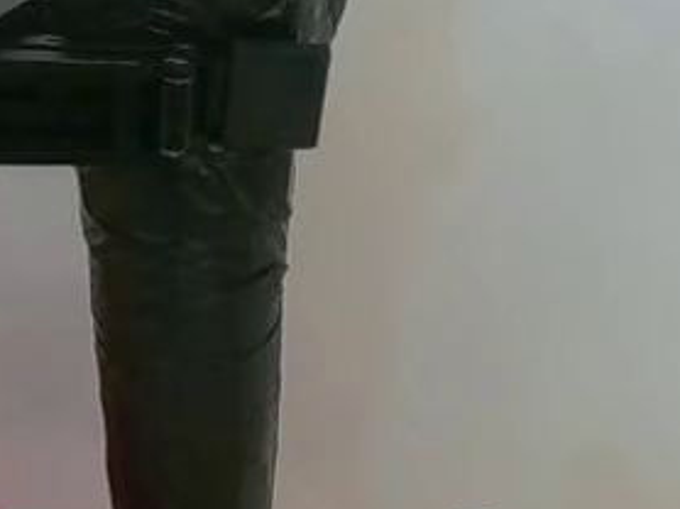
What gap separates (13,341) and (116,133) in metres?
0.24

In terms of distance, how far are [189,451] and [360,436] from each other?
5.57 inches

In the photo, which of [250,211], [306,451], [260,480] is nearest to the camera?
[250,211]

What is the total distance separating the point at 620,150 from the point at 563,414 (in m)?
0.08

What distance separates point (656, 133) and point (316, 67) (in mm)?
152

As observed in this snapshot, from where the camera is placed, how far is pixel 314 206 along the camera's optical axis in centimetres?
32.9

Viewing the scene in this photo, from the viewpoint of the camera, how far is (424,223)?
318mm

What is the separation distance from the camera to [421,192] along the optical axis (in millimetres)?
317

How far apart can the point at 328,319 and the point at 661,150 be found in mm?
116

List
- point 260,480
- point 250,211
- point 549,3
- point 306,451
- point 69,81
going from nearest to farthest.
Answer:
point 69,81 < point 250,211 < point 260,480 < point 549,3 < point 306,451

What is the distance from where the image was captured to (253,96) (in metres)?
0.17

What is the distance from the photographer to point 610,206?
29.9 centimetres

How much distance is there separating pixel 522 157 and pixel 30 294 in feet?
0.63

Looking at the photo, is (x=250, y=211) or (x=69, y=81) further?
(x=250, y=211)

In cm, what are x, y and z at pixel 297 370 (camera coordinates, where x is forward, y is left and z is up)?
(34.2, 1.6, -4.2)

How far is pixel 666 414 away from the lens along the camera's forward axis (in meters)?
0.30

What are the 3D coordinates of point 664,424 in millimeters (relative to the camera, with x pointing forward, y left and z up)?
(305, -98, -53)

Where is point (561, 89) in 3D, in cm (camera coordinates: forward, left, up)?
(29.7, -6.4, 4.8)

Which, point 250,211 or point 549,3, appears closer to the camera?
point 250,211

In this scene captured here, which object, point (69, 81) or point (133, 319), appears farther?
point (133, 319)

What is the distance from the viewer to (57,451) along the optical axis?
1.243ft

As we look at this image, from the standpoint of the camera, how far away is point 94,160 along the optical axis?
159 millimetres

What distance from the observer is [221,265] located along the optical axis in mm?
187
